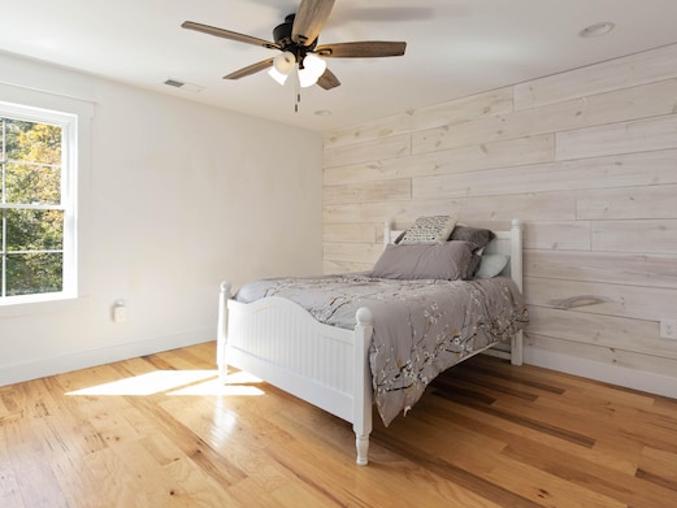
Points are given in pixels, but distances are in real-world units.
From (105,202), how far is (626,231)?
3776 mm

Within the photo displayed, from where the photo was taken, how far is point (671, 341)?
258 cm

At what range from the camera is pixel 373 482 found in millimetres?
1708

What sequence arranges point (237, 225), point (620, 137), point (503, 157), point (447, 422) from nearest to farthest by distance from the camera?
point (447, 422) < point (620, 137) < point (503, 157) < point (237, 225)

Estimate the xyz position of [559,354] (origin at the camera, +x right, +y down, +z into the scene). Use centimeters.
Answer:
(165, 75, 305)

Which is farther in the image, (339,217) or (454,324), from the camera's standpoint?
(339,217)

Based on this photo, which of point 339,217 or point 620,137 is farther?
point 339,217

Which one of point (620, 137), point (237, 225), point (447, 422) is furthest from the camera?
point (237, 225)

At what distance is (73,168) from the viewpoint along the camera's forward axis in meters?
3.00

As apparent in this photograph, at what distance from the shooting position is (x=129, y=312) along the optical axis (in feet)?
10.8

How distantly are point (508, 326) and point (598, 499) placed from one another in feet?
4.48

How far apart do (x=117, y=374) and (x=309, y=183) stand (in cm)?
272

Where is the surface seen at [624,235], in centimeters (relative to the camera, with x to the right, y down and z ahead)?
(191, -12, 272)

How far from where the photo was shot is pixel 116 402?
2461mm

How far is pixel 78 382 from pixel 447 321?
2.51 m

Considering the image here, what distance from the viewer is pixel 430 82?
3.15 meters

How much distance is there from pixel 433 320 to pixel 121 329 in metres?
2.53

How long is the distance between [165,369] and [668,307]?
348cm

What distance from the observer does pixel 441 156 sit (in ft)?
12.0

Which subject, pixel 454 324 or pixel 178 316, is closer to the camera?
pixel 454 324

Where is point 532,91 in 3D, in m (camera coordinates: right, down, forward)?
(1.49, -1.26, 3.11)

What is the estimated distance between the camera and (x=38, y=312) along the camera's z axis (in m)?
2.82

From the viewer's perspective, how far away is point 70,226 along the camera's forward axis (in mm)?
3012
